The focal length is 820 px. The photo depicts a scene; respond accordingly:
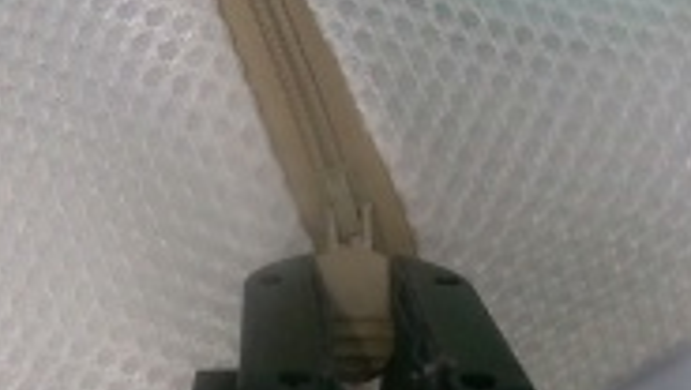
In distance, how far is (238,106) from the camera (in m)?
0.142

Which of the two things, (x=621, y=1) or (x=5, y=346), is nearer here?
(x=5, y=346)

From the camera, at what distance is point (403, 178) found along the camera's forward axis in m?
0.134

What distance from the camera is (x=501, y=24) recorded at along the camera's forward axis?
148mm

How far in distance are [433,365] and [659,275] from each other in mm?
78

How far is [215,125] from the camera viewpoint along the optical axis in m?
0.141

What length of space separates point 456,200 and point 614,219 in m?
0.027

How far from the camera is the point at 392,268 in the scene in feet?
0.346

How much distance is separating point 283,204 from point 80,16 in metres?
0.052

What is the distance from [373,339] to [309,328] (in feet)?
0.052

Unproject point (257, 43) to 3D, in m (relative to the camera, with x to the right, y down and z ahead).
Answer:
(-0.016, -0.026, 0.144)

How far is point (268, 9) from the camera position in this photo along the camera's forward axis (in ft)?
0.477

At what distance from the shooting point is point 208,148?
0.460ft

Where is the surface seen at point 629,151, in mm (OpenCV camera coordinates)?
(48, -7, 146)

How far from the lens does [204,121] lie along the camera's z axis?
141mm

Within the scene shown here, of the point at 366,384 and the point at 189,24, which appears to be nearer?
the point at 366,384

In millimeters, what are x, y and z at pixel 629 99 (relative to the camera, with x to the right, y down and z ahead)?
(48, -16, 147)

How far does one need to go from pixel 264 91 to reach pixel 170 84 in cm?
1.6

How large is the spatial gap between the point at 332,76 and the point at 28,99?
5.4 centimetres

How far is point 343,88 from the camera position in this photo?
0.471ft
